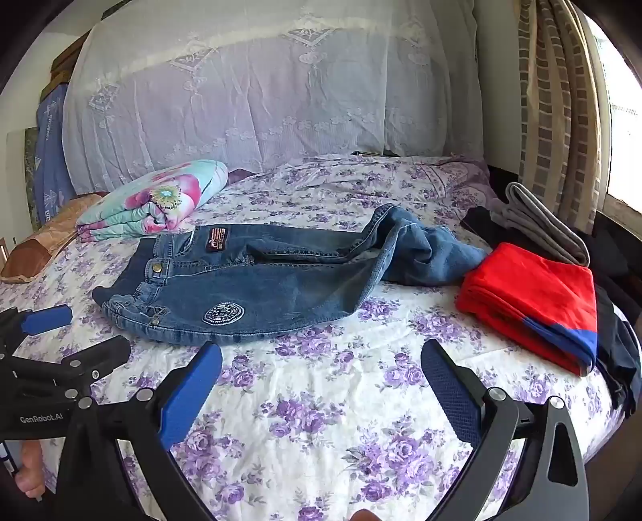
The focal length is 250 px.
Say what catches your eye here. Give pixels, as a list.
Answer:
- lace cover (261, 88)

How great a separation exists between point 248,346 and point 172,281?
199mm

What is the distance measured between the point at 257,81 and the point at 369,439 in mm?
989

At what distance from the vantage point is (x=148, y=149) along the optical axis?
0.721 m

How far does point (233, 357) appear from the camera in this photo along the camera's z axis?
23.1cm

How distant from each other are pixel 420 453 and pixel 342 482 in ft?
0.210

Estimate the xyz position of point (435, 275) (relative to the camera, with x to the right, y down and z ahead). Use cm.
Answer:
(16.0, 0.4, 32.3)

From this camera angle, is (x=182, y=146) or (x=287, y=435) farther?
(x=182, y=146)

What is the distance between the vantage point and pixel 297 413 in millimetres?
178

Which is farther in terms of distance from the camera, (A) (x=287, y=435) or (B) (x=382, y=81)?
(B) (x=382, y=81)

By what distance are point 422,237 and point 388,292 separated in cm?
9.0

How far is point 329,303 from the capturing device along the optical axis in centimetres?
28.3

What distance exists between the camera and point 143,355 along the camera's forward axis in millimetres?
222

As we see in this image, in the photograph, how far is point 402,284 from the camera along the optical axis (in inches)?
13.78

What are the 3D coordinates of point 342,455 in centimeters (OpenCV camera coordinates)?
(1.5, 13.4, 14.6)

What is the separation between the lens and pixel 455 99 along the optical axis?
26.67 inches

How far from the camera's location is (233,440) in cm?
15.3

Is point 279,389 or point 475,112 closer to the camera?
point 279,389
